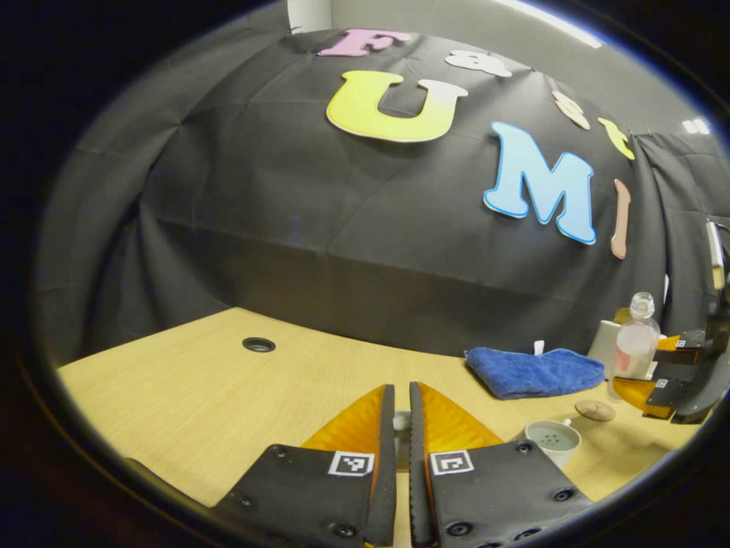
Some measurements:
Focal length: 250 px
viewer distance to the table at (216,387) = 214 millimeters
estimated depth of the spot at pixel (247,309) = 528 millimeters
depth reading for the spot at pixel (523,414) = 245 millimeters
the spot at pixel (505,291) depth estimate = 479 millimeters
the spot at pixel (314,226)/the spot at pixel (455,454) farther from lens = The spot at pixel (314,226)
